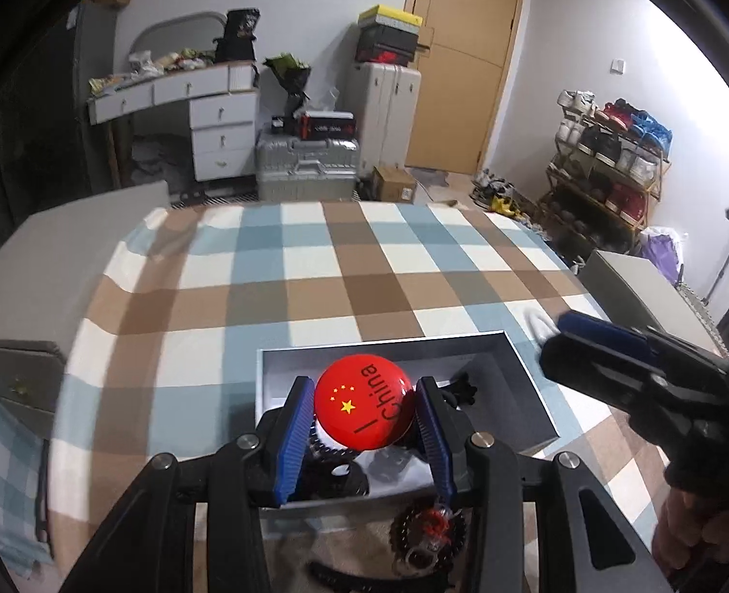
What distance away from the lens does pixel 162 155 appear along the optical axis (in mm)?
1284

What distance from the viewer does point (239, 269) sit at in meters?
0.32

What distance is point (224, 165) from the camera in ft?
4.41

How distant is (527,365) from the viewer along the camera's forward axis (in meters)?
0.27

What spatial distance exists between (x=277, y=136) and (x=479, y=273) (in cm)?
121.5

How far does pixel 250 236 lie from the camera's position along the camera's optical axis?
0.38m

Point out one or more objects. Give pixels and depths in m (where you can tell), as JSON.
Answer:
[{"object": "wooden door", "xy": [466, 68], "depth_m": 1.600}, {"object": "loaded shoe rack", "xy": [611, 150]}, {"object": "red badge", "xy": [364, 407], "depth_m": 0.110}, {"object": "checked cover", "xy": [364, 252], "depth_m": 0.378}]

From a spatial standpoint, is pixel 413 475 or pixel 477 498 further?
pixel 413 475

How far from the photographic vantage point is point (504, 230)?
0.50 m

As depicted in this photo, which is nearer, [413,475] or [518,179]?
[413,475]

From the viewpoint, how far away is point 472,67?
1594 millimetres

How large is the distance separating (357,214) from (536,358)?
32.8 centimetres

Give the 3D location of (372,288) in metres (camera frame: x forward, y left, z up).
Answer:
(0.328, -0.009, 0.008)

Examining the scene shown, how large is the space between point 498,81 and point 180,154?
227.7 centimetres

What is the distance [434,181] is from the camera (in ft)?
6.37

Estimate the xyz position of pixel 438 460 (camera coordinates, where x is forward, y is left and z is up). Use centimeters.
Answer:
(7.6, -2.2, -4.8)

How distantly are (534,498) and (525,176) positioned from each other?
7.563 feet

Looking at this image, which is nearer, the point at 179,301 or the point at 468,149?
the point at 179,301
